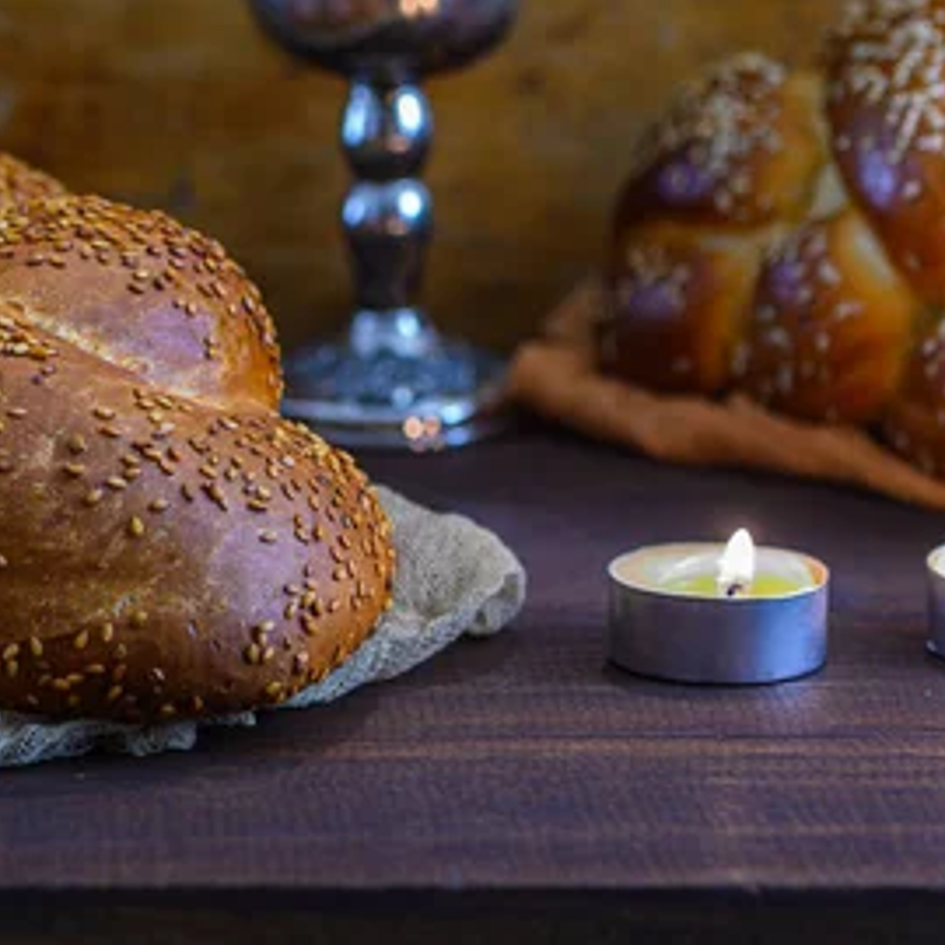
the tea light candle at (719,610)-to-goblet stem at (386,190) depth gap (cm): 15.7
the goblet base at (393,386) to the goblet stem at (386,190) dist (cm): 3.9
camera depth of the goblet base (cm): 83.6
measured distance the tea light candle at (719,610) to the point at (295,124) (cm): 24.6
